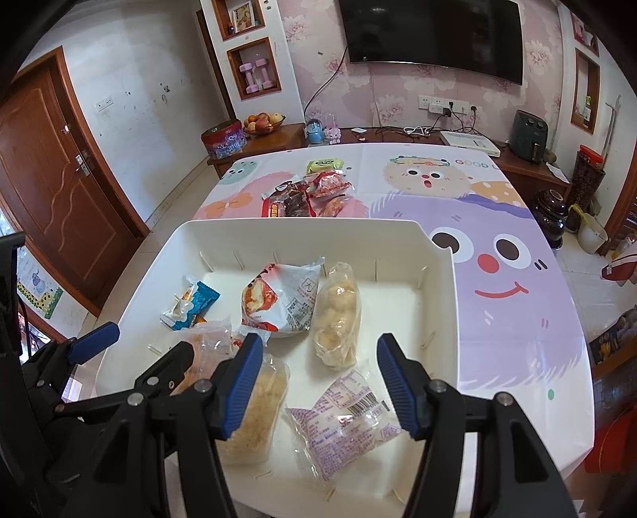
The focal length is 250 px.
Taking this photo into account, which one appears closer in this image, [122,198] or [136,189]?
[122,198]

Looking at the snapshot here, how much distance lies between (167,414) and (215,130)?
146.7 cm

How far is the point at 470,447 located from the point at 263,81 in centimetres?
178.2

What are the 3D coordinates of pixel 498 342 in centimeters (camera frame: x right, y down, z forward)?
(19.1, 7.3, 20.1)

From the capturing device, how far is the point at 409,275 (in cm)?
25.2

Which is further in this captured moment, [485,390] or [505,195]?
[505,195]

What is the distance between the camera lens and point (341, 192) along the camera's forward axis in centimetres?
37.7

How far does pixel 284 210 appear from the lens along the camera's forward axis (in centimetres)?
38.3

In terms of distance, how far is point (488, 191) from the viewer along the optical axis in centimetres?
35.3

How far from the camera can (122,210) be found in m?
1.523

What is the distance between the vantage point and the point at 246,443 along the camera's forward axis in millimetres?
162

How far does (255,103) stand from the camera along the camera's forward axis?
123.7cm

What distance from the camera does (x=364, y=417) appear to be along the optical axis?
0.516 ft

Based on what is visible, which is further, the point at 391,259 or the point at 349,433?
the point at 391,259

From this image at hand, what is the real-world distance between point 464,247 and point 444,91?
1.415 m

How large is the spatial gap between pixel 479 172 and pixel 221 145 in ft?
3.909

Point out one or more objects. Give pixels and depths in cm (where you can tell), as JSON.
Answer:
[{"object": "green pack", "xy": [325, 164], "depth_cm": 45.0}, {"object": "cartoon-printed cloth", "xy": [497, 255], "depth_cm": 26.8}, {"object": "TV", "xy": [433, 36]}, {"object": "wooden cabinet", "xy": [275, 139], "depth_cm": 116.9}, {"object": "pink-printed pack", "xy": [342, 426], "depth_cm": 15.3}, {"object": "red tin", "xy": [224, 139], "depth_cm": 106.4}]

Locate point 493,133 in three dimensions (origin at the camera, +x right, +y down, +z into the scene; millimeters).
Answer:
(1158, -933, 1102)
